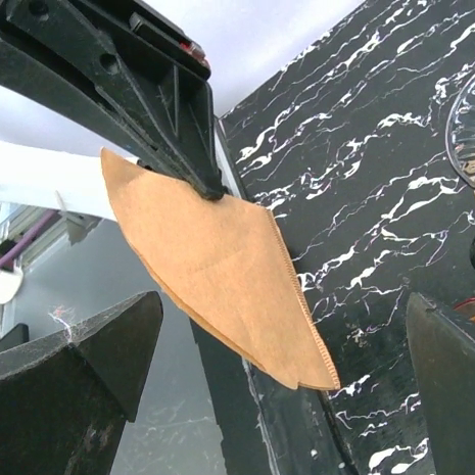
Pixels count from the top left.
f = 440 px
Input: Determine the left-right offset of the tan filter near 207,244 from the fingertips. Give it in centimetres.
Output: I'd say 3.4 cm to the left.
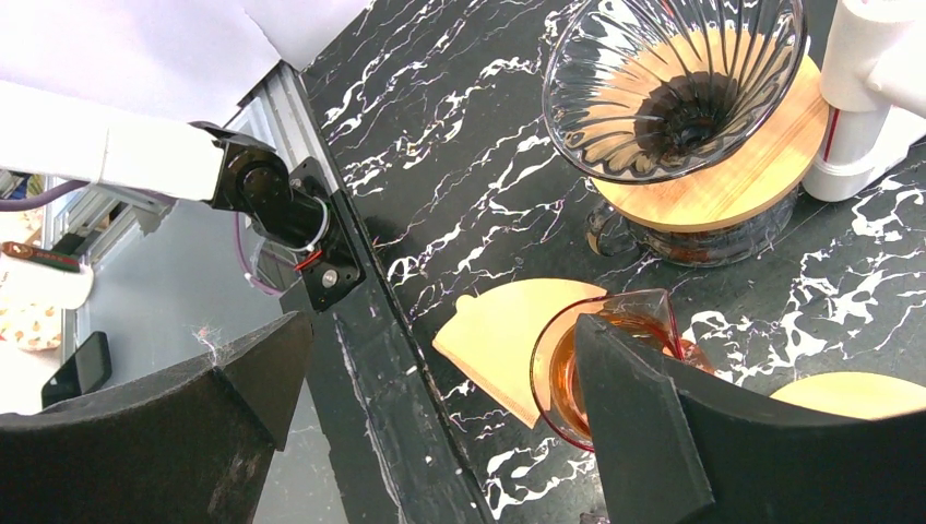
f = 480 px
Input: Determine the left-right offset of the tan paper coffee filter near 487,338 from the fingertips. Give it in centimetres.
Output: I'd say 2.9 cm to the right.
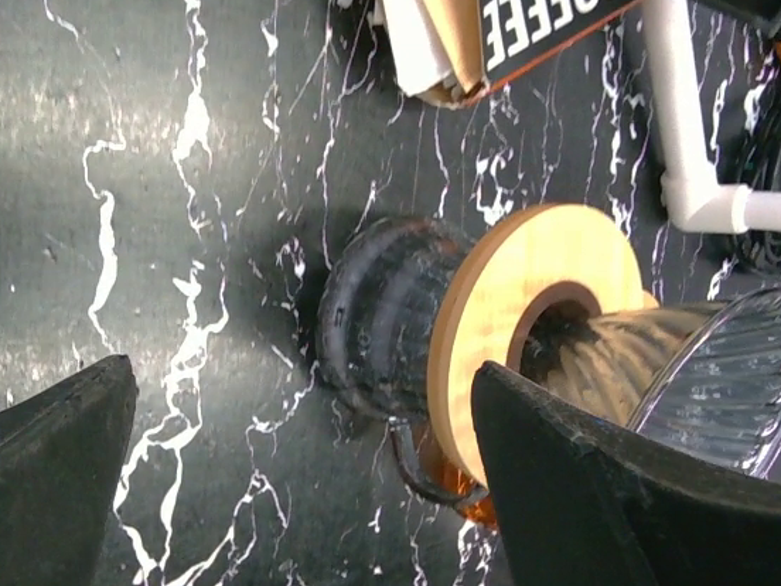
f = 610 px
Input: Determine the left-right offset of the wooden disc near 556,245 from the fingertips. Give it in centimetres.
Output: I'd say 9.7 cm to the right.
